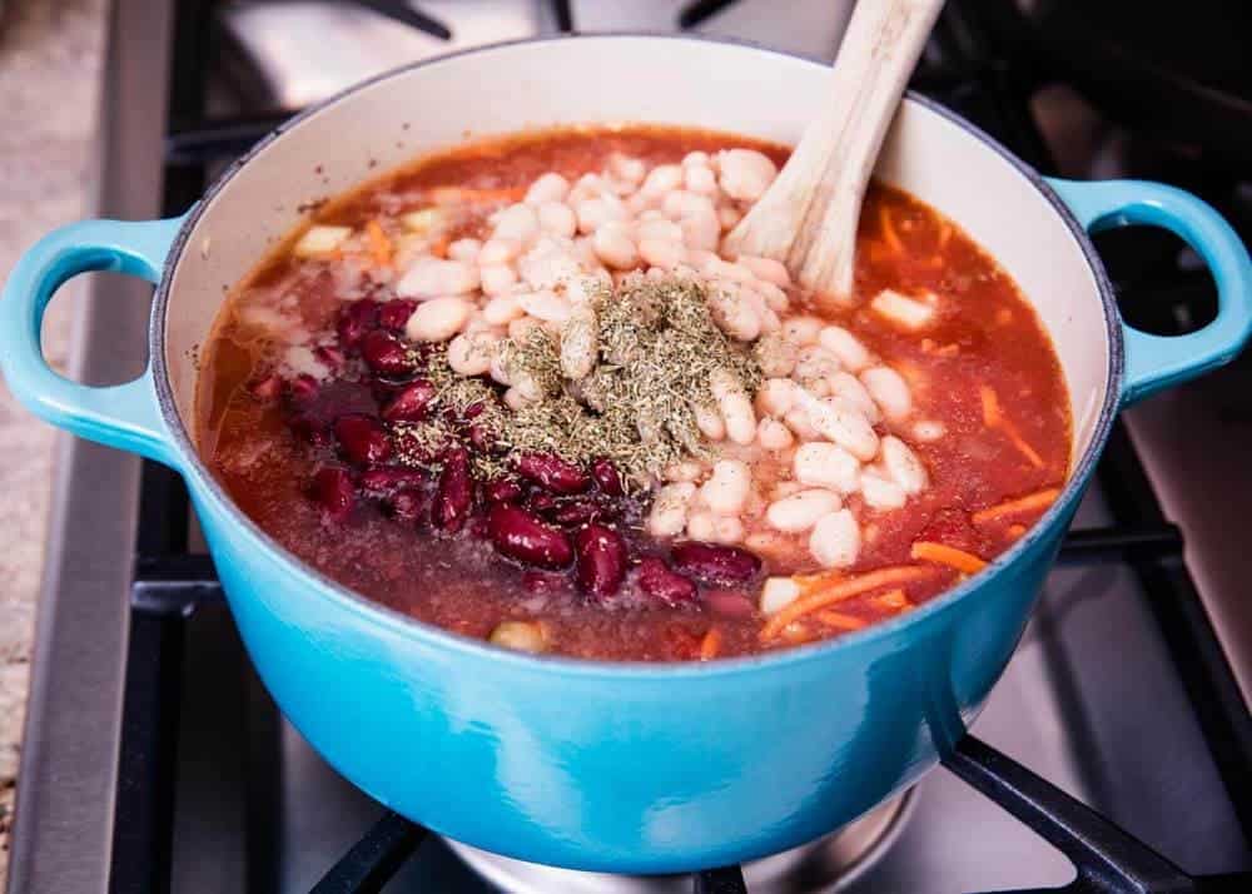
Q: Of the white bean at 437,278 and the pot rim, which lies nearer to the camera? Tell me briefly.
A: The pot rim is closer.
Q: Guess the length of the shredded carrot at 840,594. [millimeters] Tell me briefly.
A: Probably 44 mm.
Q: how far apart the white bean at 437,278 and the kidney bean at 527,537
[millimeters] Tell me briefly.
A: ~108 mm
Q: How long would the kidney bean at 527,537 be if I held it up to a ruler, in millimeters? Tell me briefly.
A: Best guess, 23 mm.
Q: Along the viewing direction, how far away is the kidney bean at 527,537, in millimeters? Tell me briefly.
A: 519 mm.
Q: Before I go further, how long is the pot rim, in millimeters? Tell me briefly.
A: I'd put the pot rim at 206 mm.
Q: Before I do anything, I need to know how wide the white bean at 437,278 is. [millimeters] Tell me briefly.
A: My estimate is 11 mm.
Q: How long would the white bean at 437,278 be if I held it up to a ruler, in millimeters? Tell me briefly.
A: Somewhere around 24 mm.
